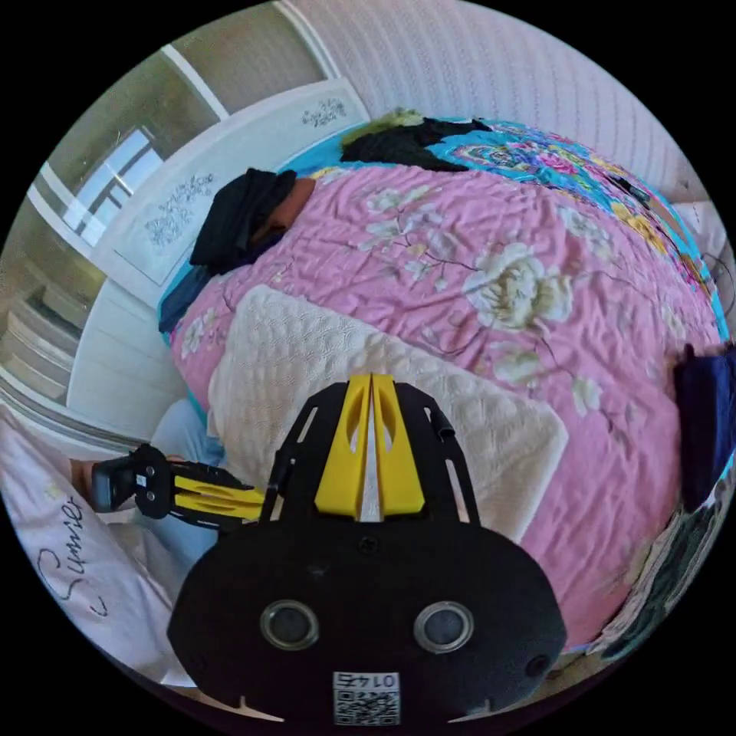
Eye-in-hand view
Between the point at <216, 252> and the point at <470, 441>, the one that comes first in depth is the point at <470, 441>.
Between the point at <372, 278> and the point at <179, 310>, the one that comes first in depth is the point at <372, 278>.
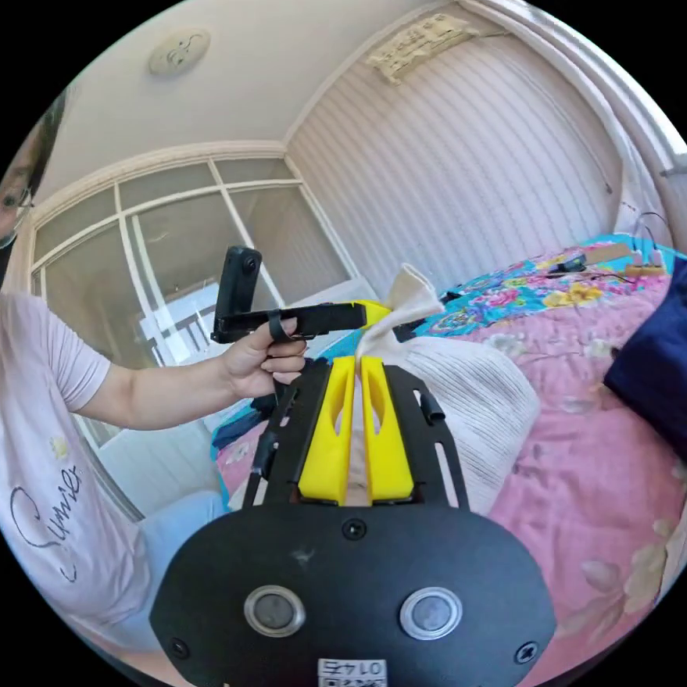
Between the point at <223, 193> and the point at <532, 346>, the one that comes first in depth is the point at <532, 346>.
Between the point at <424, 184> and the point at <327, 166>, the one that comes first in depth is the point at <424, 184>.
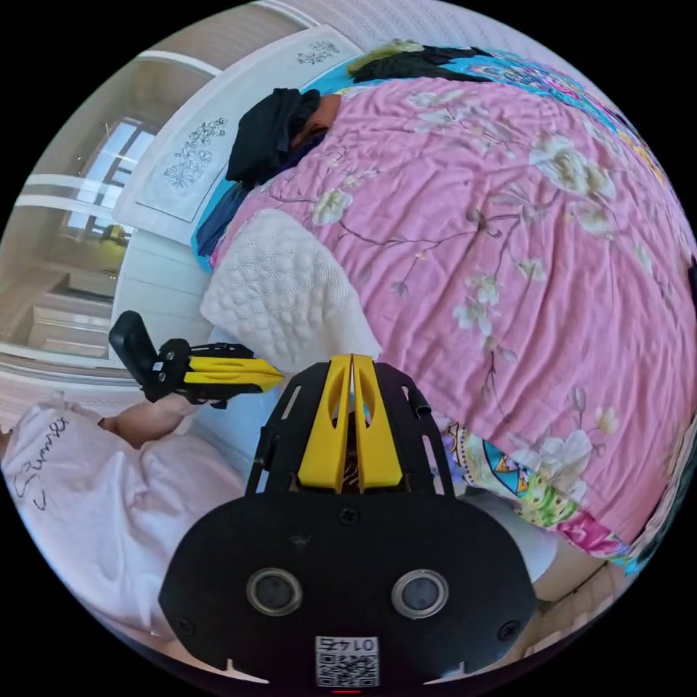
Between the point at <383, 301> and the point at <406, 423>, the one that comes first in depth is the point at <406, 423>.
Between the point at <307, 459> and the point at <414, 257>, the one that comes first in depth is the point at <307, 459>.
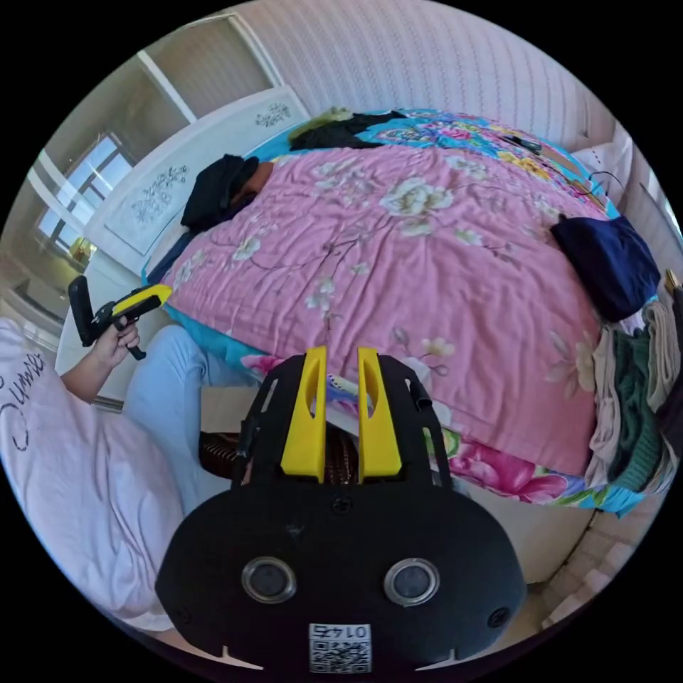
Between the point at <394, 265> and the point at <240, 287>, the one that comes first in depth is the point at <394, 265>.
Between the point at <422, 321> and the point at <325, 325>, the one that comes first in depth is the point at <422, 321>.
